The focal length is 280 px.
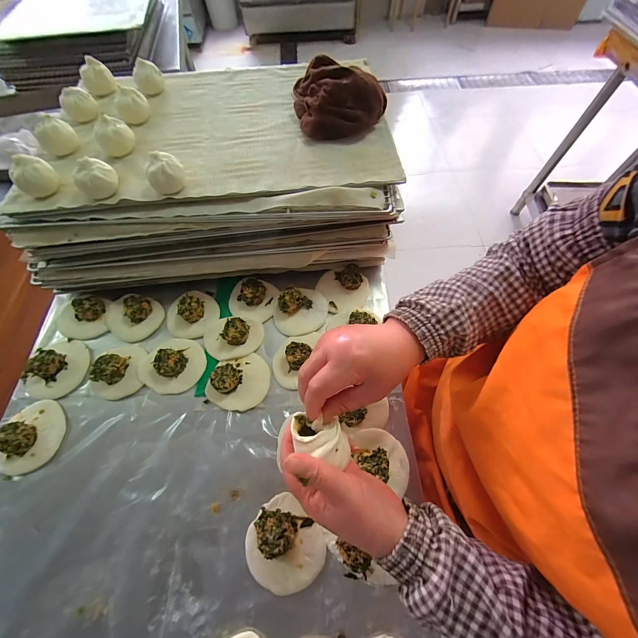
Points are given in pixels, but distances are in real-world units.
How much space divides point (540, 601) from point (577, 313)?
20.9cm

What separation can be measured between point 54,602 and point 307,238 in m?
0.561

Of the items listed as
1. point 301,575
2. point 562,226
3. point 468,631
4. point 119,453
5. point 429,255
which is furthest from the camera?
point 429,255

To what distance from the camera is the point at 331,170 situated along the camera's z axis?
1.413ft

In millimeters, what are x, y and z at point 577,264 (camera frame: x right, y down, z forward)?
(229, -48, 251)

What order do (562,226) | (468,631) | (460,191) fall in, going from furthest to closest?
(460,191) → (562,226) → (468,631)

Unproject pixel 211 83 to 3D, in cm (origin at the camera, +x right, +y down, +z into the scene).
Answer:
(-21.6, -47.3, 57.0)

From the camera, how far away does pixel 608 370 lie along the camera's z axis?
0.553ft

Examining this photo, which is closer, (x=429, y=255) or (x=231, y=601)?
(x=231, y=601)

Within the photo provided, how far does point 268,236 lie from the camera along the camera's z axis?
45.9cm

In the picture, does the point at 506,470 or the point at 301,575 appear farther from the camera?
the point at 301,575

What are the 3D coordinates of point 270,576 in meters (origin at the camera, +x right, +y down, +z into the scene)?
(-0.055, 0.294, 0.324)

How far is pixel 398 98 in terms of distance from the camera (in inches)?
90.53

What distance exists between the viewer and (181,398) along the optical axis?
1.410ft

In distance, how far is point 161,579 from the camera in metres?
0.336

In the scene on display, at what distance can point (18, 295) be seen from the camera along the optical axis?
81.8 centimetres

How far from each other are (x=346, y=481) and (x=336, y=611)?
0.207 m

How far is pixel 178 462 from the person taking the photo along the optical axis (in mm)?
390

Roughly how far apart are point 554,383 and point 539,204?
1.915 m

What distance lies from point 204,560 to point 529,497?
36.1 centimetres

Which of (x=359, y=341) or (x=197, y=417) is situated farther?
(x=197, y=417)

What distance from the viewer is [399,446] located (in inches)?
15.10

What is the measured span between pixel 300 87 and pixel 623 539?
67.6 cm
